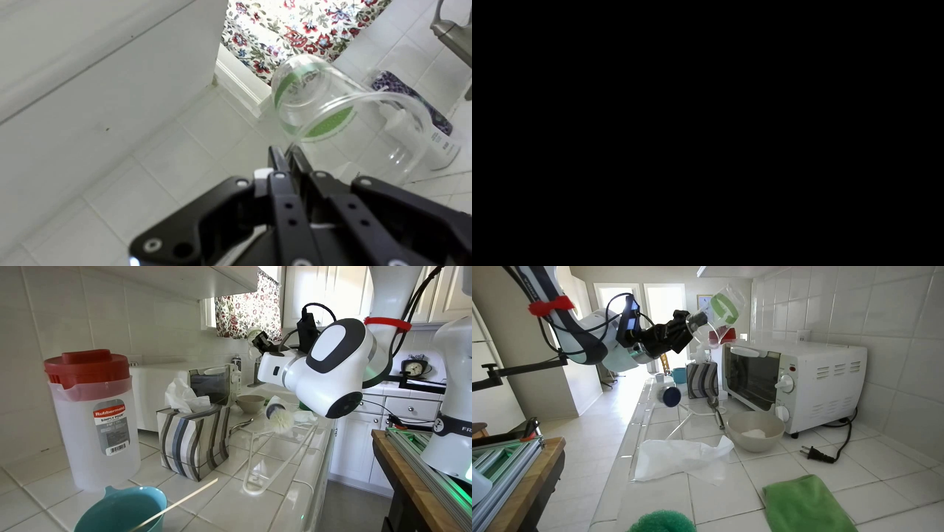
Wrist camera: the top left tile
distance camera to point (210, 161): 55.7 cm.
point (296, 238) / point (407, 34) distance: 95.5 cm.
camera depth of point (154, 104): 45.1 cm.
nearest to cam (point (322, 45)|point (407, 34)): Point (322, 45).
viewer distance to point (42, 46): 24.4 cm.
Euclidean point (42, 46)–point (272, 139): 45.0 cm.
